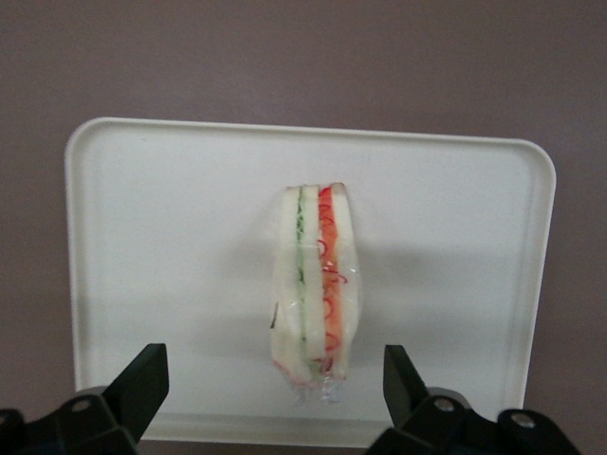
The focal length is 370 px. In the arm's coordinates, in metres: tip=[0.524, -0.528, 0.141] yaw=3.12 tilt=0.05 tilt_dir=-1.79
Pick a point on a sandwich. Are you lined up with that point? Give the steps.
Sandwich: pixel (315, 283)
Going straight down, the gripper lands at: (285, 303)
Offset right in the picture ≈ 0.020 m
Offset up in the picture ≈ 0.010 m
Picture right, in the arm's axes = (cos(yaw), sin(yaw)) = (cos(3.12), sin(3.12)) = (-1.000, 0.022)
Picture up, in the arm's axes = (-sin(yaw), cos(yaw)) = (-0.022, -1.000)
Move = offset right · picture right + offset up · picture up = 0.020 · (-1.000, 0.022) + 0.010 · (-0.022, -1.000) = (-0.020, -0.010) m
New position = tip + move = (0.524, -0.528) + (-0.020, -0.010) = (0.504, -0.538) m
Distance to move = √((-0.020)² + (-0.010)²) = 0.022 m
Lined up (within 0.02 m)? 0.022 ≥ 0.02, so no
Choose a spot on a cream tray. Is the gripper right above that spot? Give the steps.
Cream tray: pixel (141, 237)
Going straight down, the gripper lands at: (285, 303)
Offset right in the picture ≈ -0.118 m
Offset up in the picture ≈ 0.033 m
Picture right, in the arm's axes = (cos(yaw), sin(yaw)) = (cos(3.12), sin(3.12)) = (-1.000, 0.022)
Picture up, in the arm's axes = (-sin(yaw), cos(yaw)) = (-0.022, -1.000)
Move = offset right · picture right + offset up · picture up = -0.118 · (-1.000, 0.022) + 0.033 · (-0.022, -1.000) = (0.117, -0.036) m
New position = tip + move = (0.524, -0.528) + (0.117, -0.036) = (0.641, -0.564) m
Distance to move = √(0.117² + (-0.036)²) = 0.122 m
Lined up (within 0.02 m)? 0.122 ≥ 0.02, so no
